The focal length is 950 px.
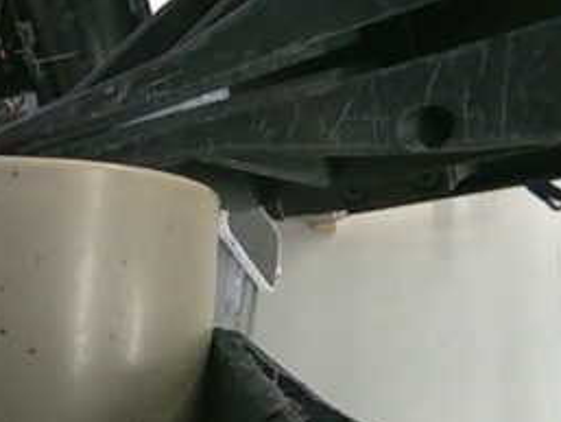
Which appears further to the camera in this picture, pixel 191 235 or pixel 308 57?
pixel 308 57

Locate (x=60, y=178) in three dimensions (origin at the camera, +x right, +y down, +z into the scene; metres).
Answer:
(-0.027, -0.004, 0.116)

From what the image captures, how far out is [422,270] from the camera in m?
2.495

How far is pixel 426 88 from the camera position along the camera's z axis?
18.4cm

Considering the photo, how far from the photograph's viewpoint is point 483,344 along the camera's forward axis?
7.606 ft

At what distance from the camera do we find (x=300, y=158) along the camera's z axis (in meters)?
0.194

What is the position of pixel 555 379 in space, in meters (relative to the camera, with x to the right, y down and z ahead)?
(0.563, 0.361, 2.213)

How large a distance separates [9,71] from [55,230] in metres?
0.442

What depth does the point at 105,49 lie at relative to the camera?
0.490 metres

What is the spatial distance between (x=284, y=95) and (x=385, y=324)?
89.63 inches

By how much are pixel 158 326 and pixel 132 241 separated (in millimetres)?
12

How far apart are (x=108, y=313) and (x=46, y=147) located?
0.238 feet

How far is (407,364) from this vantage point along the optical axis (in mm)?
2346

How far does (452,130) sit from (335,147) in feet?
0.069

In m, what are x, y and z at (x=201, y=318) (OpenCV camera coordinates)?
(-0.011, 0.015, 0.135)

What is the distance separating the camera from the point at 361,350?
2408 millimetres

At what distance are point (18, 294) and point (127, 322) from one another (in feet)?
0.049

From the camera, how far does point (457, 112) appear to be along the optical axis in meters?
0.185

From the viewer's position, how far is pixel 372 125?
18.5cm
